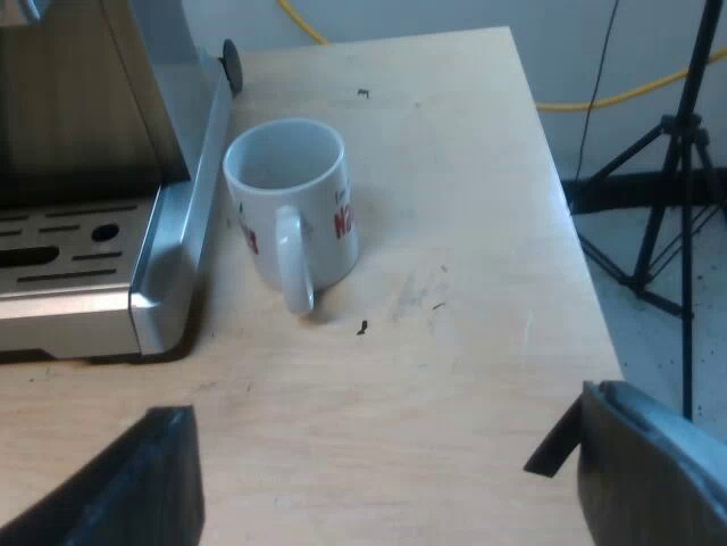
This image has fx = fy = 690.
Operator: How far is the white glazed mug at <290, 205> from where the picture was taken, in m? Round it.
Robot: 0.44
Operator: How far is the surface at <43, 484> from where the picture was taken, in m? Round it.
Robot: 0.42
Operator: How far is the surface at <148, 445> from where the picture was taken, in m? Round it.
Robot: 0.09
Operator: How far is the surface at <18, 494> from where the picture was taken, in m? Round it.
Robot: 0.41
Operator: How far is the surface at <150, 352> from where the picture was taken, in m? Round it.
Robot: 0.45
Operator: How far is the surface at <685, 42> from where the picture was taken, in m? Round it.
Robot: 1.26
